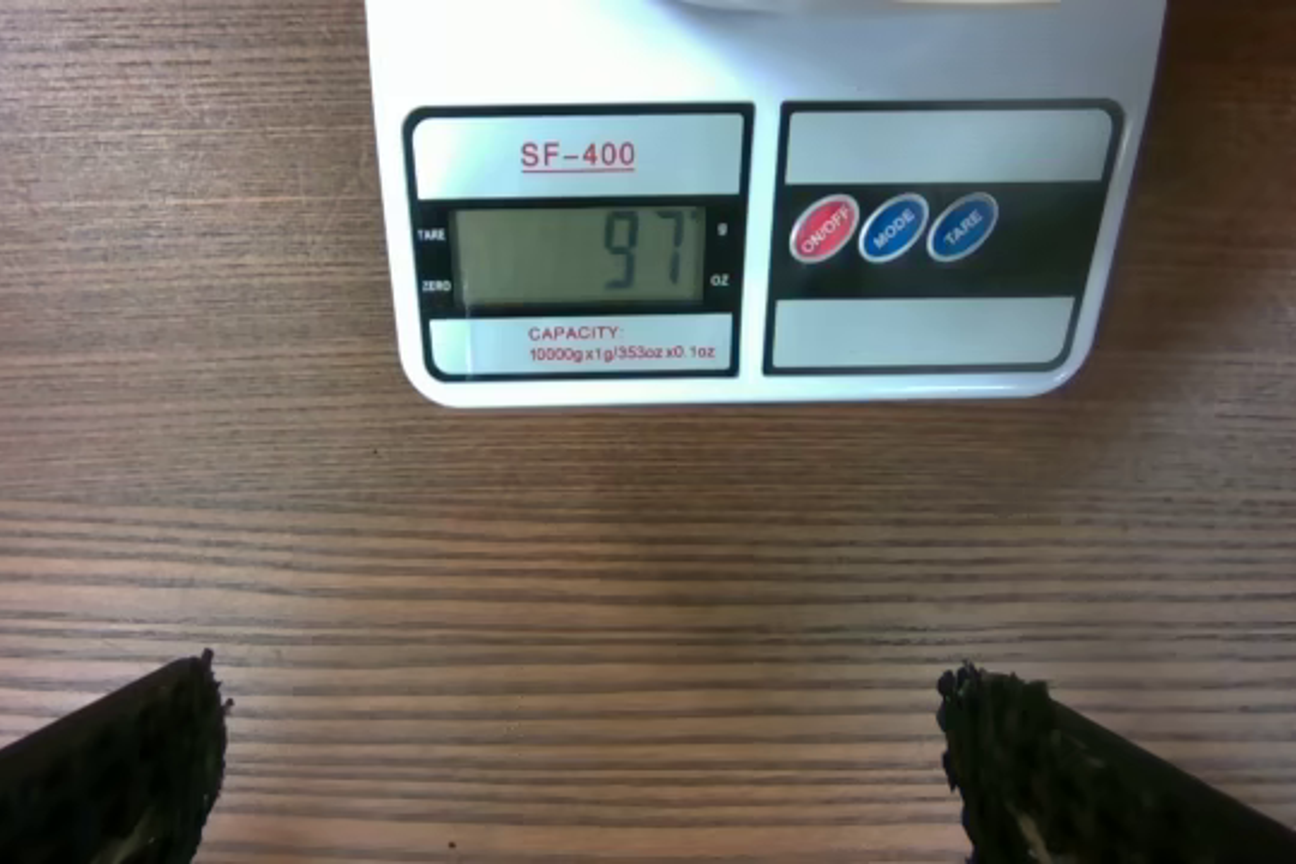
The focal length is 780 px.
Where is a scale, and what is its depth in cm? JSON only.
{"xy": [730, 205], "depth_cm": 15.7}
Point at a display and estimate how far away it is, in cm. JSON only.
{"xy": [586, 255], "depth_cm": 16.0}
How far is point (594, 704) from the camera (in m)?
0.21
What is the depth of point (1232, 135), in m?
0.17
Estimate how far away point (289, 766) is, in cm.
21.6
